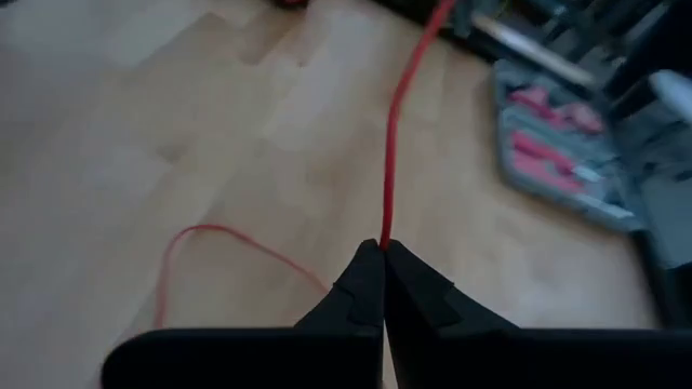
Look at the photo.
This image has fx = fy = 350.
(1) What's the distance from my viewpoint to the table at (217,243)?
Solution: Approximately 0.256m
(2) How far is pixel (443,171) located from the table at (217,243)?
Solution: Approximately 0.251m
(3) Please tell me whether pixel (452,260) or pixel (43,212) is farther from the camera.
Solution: Pixel (452,260)
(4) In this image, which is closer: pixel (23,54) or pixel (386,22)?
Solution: Pixel (23,54)
